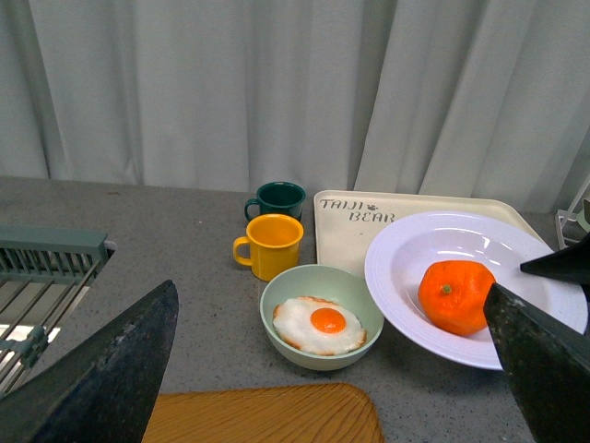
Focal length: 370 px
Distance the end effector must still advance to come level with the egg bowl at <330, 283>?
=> 28.4 cm along the approach axis.
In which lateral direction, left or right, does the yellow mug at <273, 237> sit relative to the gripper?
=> My answer: left.
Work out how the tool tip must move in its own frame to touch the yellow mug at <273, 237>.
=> Move the gripper 4.0 cm to the left, 21.1 cm down and 37.3 cm forward.
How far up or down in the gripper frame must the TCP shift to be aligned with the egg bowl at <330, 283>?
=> For the arm to point straight at the egg bowl at <330, 283>, its up/down shift in the gripper's own frame is 22.5 cm down.
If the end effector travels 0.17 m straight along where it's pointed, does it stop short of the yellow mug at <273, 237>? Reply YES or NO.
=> YES.
